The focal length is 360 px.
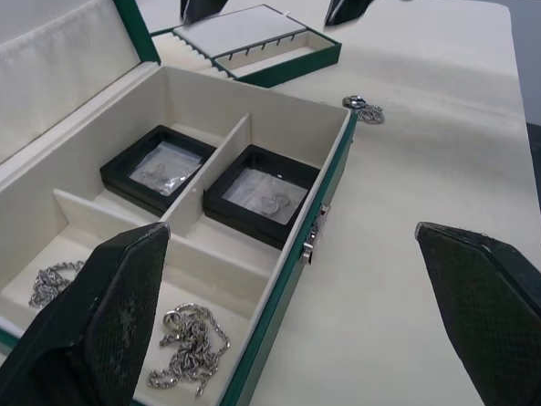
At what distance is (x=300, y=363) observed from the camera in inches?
8.03

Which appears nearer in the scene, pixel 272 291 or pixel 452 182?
pixel 272 291

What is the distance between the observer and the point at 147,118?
302 mm

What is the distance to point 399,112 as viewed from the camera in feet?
1.253

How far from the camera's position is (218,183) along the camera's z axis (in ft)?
0.895

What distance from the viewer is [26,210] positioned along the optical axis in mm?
211

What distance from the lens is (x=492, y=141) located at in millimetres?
354

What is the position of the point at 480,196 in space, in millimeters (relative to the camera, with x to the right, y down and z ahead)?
(174, -5, 303)

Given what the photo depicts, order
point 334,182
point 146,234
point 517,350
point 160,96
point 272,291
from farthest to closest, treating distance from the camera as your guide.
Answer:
1. point 160,96
2. point 334,182
3. point 272,291
4. point 146,234
5. point 517,350

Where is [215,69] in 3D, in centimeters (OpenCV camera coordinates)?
(-6.0, -14.5, 39.2)

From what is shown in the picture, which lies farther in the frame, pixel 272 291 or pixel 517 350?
pixel 272 291

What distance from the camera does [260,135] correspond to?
0.310 metres

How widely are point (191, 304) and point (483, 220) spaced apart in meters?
0.228

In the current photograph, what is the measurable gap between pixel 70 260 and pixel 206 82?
17.0 centimetres

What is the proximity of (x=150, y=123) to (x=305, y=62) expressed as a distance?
207 millimetres

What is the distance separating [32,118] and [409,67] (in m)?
0.412

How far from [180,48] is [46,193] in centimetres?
26.7

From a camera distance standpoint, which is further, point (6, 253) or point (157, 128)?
point (157, 128)

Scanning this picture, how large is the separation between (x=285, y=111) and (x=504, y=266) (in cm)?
23.6

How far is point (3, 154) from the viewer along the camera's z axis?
0.711ft

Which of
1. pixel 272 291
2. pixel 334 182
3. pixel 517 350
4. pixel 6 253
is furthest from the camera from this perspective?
pixel 334 182

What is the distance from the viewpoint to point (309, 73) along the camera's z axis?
17.13 inches

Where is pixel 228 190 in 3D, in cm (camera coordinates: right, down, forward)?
(-3.2, -1.0, 27.9)
